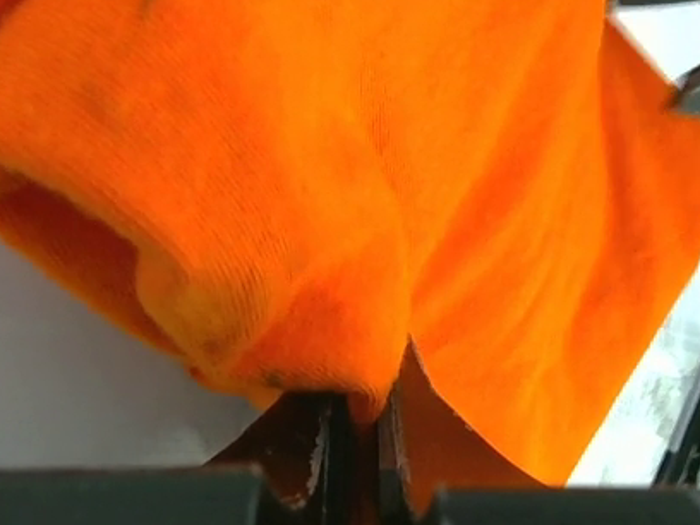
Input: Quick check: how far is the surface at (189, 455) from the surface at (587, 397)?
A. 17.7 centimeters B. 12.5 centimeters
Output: B. 12.5 centimeters
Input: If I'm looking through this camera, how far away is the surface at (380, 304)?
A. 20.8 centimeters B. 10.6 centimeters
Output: B. 10.6 centimeters
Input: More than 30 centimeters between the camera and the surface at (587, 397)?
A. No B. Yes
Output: A. No
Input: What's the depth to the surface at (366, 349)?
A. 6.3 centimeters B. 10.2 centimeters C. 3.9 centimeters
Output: B. 10.2 centimeters
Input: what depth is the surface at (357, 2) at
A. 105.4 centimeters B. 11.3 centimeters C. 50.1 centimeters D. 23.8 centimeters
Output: B. 11.3 centimeters
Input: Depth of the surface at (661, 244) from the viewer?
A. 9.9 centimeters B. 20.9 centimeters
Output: B. 20.9 centimeters
